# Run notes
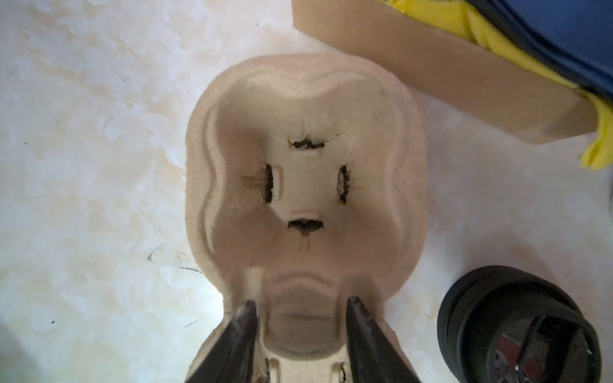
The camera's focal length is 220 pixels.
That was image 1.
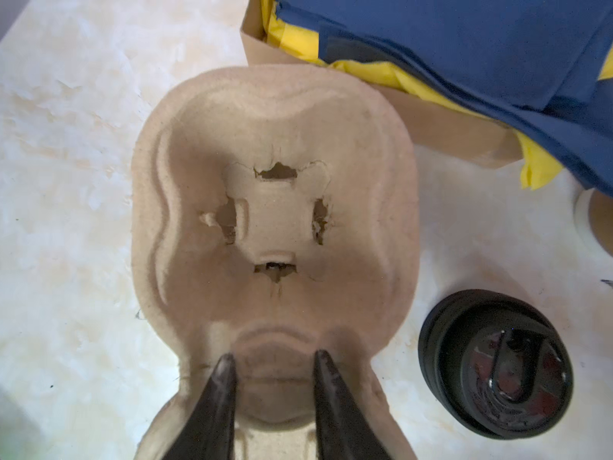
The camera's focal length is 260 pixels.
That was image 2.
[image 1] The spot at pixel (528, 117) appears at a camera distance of 0.14 metres.
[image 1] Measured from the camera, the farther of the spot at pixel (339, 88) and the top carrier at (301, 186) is the top carrier at (301, 186).
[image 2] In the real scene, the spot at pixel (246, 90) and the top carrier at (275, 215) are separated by 0.06 metres, point to point.
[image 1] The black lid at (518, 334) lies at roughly 0.14 metres from the camera.
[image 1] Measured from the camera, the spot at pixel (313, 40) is 0.17 metres away.
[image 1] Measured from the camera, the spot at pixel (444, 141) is 0.17 metres away.
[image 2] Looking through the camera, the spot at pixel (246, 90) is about 0.10 metres away.
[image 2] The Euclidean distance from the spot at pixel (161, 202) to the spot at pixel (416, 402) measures 0.22 metres.
